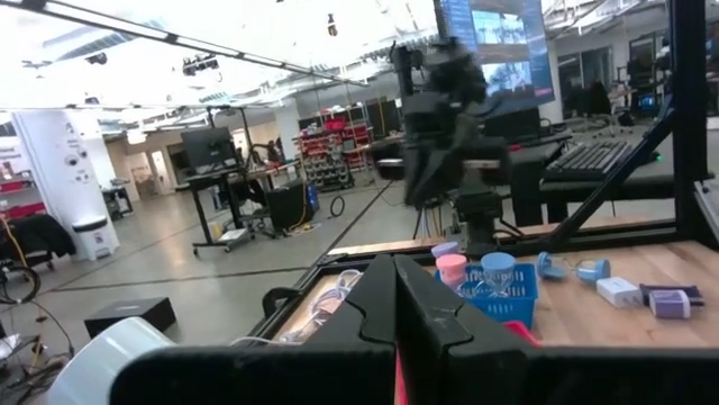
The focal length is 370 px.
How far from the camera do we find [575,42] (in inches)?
164.93

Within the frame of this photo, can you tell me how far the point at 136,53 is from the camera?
4.873 meters

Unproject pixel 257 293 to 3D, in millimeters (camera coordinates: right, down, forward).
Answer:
(-849, 704, 2940)

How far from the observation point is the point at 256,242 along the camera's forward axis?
14.511 ft

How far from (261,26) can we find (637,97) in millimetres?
4581

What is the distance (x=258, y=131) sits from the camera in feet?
17.643

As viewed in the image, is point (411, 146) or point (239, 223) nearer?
point (411, 146)

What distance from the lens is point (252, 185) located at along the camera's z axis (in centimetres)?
476.4

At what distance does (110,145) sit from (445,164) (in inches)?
249.30

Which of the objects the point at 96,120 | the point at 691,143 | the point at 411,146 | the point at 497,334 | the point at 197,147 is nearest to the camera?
the point at 497,334

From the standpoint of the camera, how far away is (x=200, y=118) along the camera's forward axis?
535.5 cm

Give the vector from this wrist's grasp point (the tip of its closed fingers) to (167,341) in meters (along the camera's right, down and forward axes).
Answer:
(-0.199, 0.112, 0.241)

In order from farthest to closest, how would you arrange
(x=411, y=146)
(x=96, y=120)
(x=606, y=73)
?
(x=96, y=120) → (x=606, y=73) → (x=411, y=146)

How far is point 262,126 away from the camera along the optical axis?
5372 mm

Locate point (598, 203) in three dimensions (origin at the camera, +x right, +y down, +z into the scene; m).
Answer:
(0.446, -0.005, 0.684)

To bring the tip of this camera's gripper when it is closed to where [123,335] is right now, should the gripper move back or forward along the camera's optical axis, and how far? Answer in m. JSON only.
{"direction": "forward", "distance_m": 0.209}

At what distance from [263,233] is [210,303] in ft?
5.703

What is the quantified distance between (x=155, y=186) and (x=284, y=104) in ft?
7.945

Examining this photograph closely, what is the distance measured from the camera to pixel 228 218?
4994 mm

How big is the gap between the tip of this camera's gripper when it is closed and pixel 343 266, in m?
0.735

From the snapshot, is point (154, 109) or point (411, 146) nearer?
point (411, 146)

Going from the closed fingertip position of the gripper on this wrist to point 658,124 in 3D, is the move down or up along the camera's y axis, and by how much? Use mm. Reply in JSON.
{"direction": "up", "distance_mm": 161}

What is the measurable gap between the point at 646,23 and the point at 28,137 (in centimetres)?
720.9

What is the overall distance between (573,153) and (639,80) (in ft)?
13.661

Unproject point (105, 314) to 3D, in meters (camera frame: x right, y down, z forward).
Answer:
(-1.934, 0.813, 2.701)

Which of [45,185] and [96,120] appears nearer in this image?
[45,185]

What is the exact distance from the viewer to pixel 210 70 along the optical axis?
16.891ft
